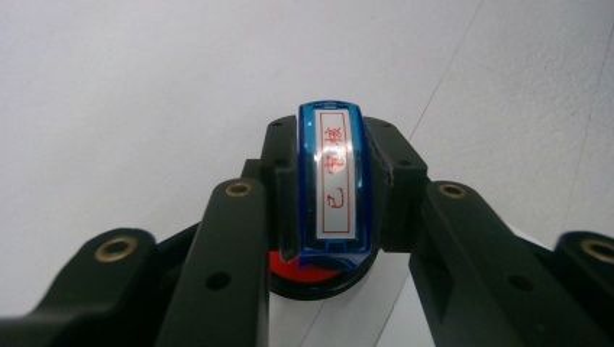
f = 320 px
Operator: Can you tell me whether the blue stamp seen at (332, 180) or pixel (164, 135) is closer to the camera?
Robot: the blue stamp seen at (332, 180)
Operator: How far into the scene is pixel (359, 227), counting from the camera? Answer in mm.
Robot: 96 millimetres
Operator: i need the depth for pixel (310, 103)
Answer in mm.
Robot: 109 millimetres
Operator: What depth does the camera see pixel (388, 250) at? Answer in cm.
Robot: 9.3 centimetres
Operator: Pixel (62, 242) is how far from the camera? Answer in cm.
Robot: 13.9 centimetres
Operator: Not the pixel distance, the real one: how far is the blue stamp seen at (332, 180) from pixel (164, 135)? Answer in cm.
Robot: 11.0 centimetres
